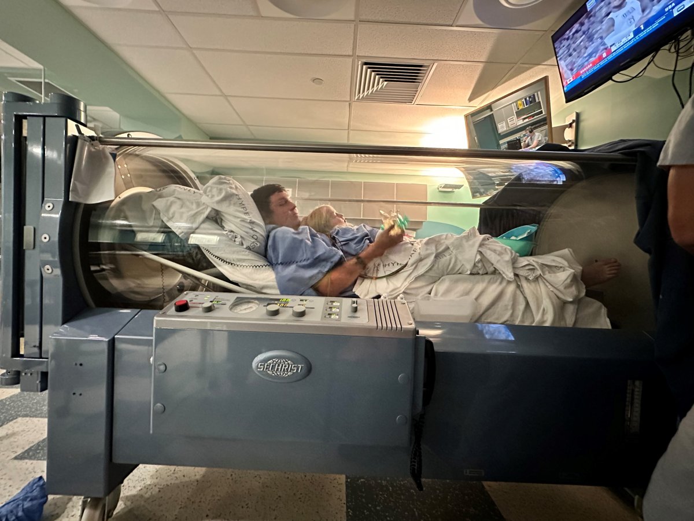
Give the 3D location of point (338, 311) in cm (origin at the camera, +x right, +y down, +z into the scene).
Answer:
(-2, 13, 83)

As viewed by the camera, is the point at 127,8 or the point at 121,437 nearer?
the point at 121,437

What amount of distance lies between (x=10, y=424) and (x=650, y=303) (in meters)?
2.62

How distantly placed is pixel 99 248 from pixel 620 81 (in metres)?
2.88

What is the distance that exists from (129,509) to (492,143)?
12.5 ft

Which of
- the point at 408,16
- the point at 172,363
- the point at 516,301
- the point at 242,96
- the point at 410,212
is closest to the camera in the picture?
the point at 172,363

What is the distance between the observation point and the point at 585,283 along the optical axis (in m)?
1.11

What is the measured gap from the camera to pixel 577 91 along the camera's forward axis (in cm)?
198

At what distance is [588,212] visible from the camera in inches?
46.1

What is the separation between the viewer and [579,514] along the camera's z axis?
3.71 ft

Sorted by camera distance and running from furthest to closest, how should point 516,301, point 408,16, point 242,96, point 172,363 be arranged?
point 242,96
point 408,16
point 516,301
point 172,363

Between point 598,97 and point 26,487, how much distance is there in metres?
3.73

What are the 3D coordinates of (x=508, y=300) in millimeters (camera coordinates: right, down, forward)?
(517, 129, 1014)

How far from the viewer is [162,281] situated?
1.06 metres

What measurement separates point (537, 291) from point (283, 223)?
34.5 inches

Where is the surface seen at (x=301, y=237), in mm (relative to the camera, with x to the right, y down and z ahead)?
(-155, -79, 1063)

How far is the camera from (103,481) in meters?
0.87

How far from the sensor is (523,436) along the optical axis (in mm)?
852

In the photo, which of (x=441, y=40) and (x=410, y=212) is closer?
(x=410, y=212)

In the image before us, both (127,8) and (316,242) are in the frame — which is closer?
(316,242)

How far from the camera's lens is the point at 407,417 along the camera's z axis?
2.51 ft

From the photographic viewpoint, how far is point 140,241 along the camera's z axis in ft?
3.45

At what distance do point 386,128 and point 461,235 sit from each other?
11.3 feet
